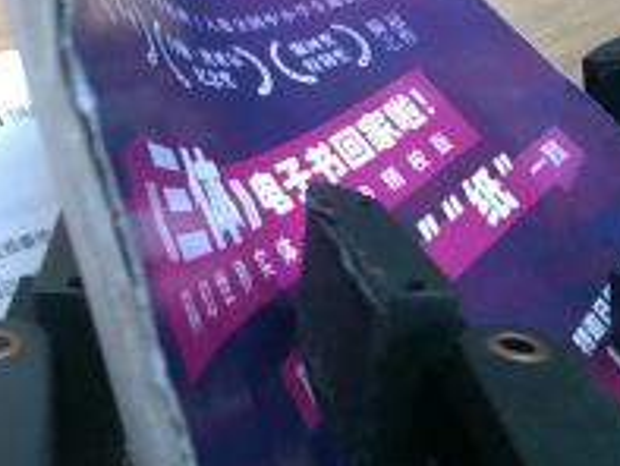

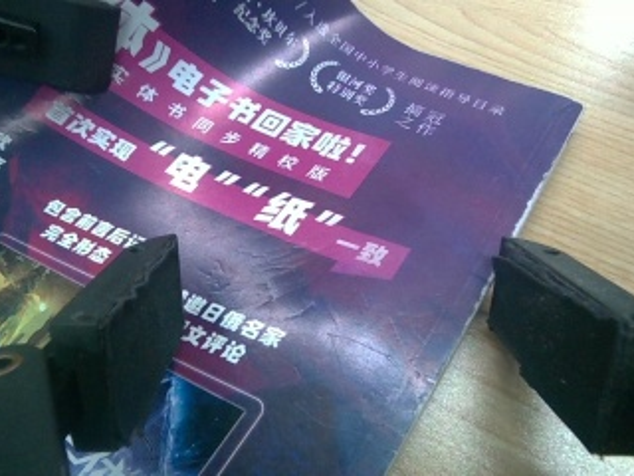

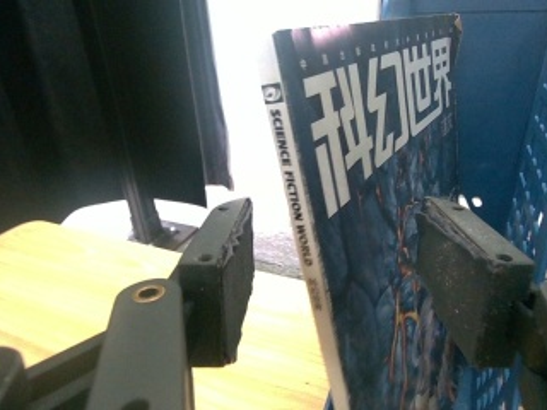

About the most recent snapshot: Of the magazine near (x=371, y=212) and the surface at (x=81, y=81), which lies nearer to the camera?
The magazine near (x=371, y=212).
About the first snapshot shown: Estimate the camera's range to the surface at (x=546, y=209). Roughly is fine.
16 cm.
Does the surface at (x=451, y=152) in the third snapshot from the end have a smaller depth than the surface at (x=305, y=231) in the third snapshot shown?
No.
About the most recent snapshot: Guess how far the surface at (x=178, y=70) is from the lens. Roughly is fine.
134 cm.
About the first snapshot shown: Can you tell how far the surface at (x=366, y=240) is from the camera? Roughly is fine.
9 cm.
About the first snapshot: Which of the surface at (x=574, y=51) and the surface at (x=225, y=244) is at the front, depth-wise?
The surface at (x=225, y=244).
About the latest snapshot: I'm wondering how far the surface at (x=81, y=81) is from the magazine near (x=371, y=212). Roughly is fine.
149 cm.
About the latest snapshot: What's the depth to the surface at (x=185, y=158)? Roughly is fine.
149 cm.
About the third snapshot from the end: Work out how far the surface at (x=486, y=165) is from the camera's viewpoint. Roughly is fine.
16 cm.
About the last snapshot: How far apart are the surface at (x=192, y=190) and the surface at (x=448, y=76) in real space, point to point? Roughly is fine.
140 cm.
